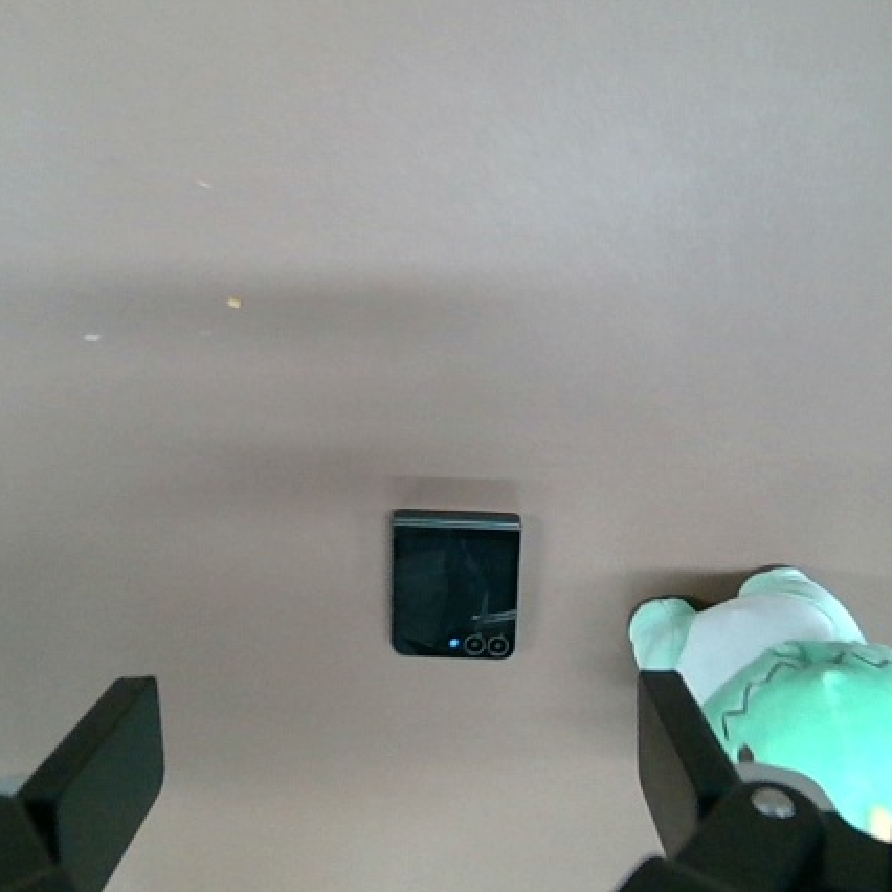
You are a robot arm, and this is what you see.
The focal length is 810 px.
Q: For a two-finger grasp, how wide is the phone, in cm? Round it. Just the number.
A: 7
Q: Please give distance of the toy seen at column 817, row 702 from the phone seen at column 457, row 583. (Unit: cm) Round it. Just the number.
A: 20
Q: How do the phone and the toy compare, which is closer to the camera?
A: toy
